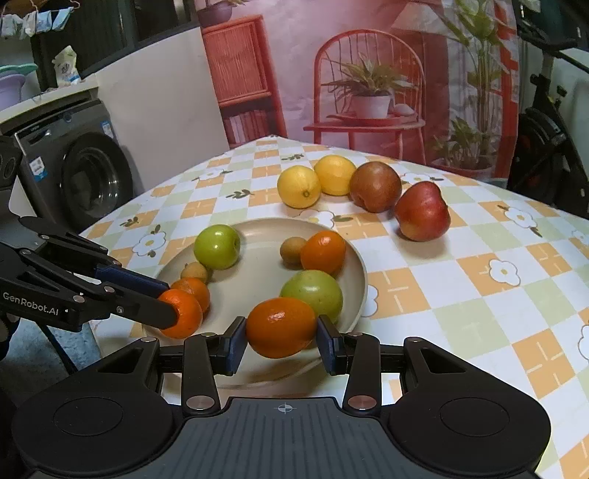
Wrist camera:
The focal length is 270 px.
please estimate depth for pixel x=128, y=458
Give it in cm. Leave out the unit.
Answer:
3.3
please estimate depth for pixel x=176, y=291
Give it in cm. Leave out the unit.
Answer:
18.8
please estimate depth for pixel x=429, y=131
Give it in cm. Leave out the unit.
Answer:
86.2
please estimate depth for pixel x=68, y=175
Give it in cm. Leave out the unit.
Answer:
79.4
please estimate depth for pixel x=70, y=269
Give it in cm. Leave out the unit.
Answer:
16.8
please estimate depth for pixel x=123, y=77
Give it in cm. Leave out the unit.
Answer:
95.7
If I'm looking through this camera, how far away is pixel x=88, y=118, in cm? Leave out the unit.
Answer:
91.5
If I drew a straight line from pixel x=176, y=291 to pixel x=429, y=131, how long would it be, in cm? Leave out the unit.
Answer:
105.8
